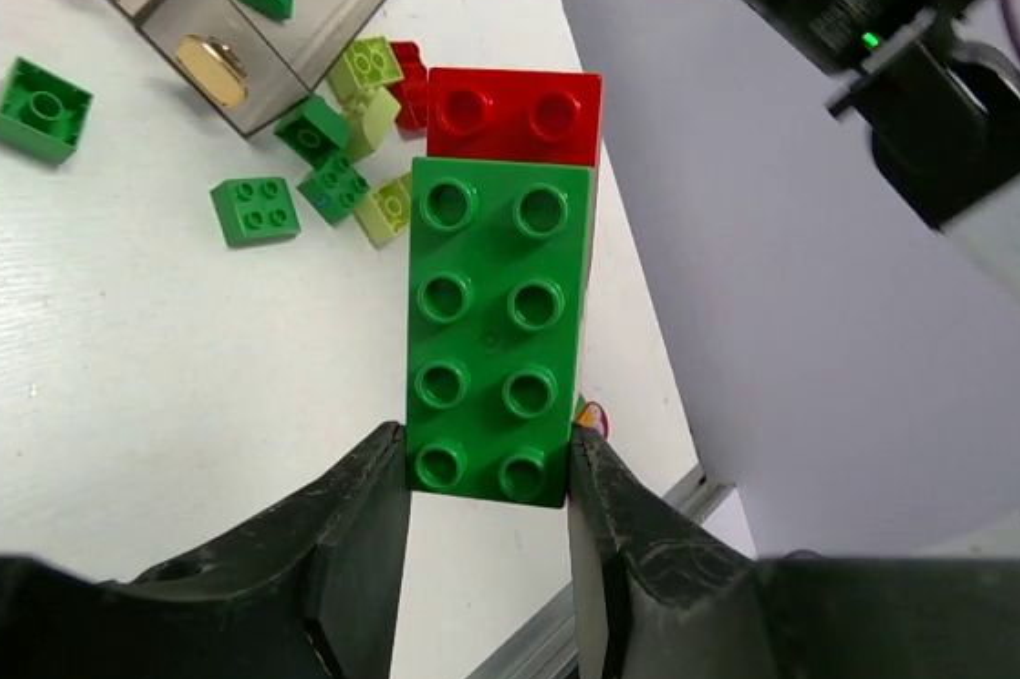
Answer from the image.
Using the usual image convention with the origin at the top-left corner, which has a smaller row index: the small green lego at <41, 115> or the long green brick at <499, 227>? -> the small green lego
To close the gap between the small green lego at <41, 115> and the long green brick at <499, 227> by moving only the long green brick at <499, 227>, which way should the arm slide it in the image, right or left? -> left
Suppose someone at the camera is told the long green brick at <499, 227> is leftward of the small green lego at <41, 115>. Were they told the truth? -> no
